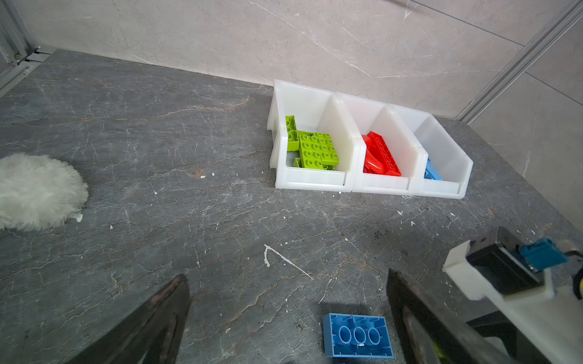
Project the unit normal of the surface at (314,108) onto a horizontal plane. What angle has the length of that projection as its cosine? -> 0°
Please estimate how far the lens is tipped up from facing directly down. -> 41°
